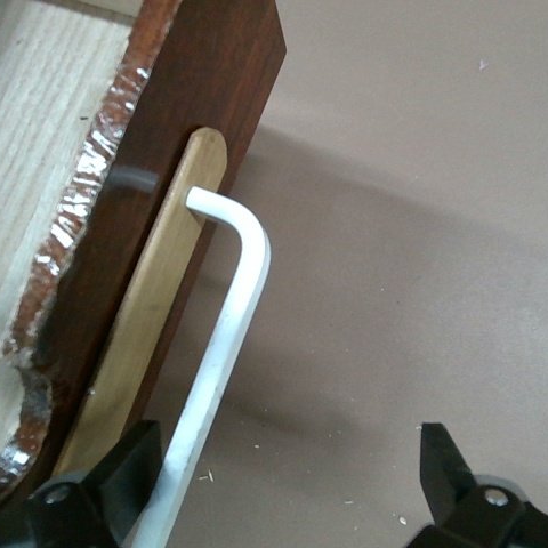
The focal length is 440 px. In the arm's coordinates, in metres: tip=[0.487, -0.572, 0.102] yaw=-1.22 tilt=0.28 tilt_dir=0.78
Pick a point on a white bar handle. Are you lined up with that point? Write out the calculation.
White bar handle: pixel (248, 284)
Where the gripper would land: (323, 410)
Offset right in the image ≈ -0.005 m
Offset up in the image ≈ 0.055 m
Image right, in the arm's axes = (cos(yaw), sin(yaw)) = (cos(-1.22), sin(-1.22)) = (0.344, -0.939)
Image up, in the arm's axes = (-sin(yaw), cos(yaw)) = (0.939, 0.344)
Move = offset right × image right + offset up × image up = -0.005 × (0.344, -0.939) + 0.055 × (0.939, 0.344) = (0.050, 0.024) m
New position = tip + move = (0.487, -0.572) + (0.050, 0.024) = (0.537, -0.548) m
Length of the move = √(0.050² + 0.024²) = 0.055 m
Lined up (within 0.02 m)? 0.055 ≥ 0.02, so no
